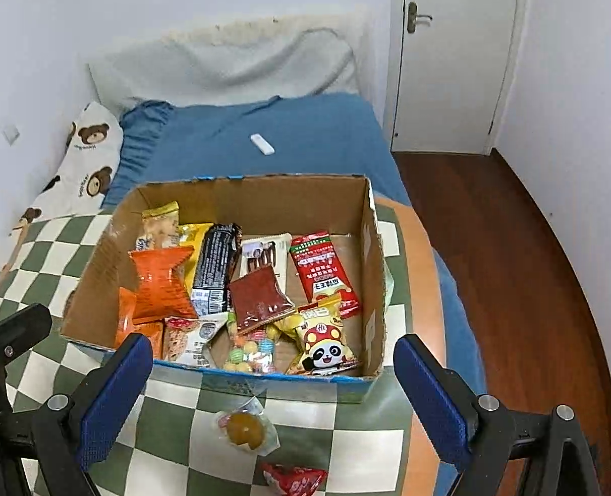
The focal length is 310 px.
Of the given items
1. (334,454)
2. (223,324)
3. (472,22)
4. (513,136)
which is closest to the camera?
(334,454)

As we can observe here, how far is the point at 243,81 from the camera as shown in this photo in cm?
145.3

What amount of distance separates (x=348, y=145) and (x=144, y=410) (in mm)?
1167

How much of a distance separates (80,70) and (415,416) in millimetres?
2002

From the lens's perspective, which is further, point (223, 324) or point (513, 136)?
point (513, 136)

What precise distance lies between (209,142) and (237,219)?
99.7cm

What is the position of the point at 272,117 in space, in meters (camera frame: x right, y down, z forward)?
(-0.145, -0.622, 1.383)

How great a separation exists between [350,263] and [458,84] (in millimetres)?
1845

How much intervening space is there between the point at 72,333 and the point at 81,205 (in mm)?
1011

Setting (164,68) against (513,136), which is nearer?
(164,68)

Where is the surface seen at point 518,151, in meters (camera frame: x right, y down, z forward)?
(1.493, -0.650, 1.701)

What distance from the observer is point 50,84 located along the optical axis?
96.5 cm

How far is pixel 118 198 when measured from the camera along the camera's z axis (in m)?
1.072

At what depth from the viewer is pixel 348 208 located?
414 millimetres

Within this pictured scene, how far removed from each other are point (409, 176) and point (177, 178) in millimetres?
1346

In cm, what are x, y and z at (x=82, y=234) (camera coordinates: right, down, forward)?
(-41.8, -2.7, 47.8)

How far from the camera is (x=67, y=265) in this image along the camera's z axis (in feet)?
1.417

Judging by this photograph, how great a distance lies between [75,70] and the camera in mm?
1141

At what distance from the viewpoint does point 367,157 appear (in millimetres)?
1169

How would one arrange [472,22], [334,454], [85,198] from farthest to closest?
1. [472,22]
2. [85,198]
3. [334,454]

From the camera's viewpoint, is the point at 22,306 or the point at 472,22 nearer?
the point at 22,306

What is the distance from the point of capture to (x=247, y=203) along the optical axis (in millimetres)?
416

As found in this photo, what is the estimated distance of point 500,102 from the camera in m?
1.671
